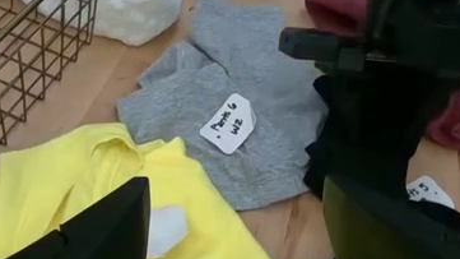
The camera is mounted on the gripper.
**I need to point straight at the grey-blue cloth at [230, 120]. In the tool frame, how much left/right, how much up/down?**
It's 1.8 cm to the right and 6.7 cm down.

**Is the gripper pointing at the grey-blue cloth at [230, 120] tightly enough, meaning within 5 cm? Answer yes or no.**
no

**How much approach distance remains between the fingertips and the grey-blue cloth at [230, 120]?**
23.3 cm ahead.

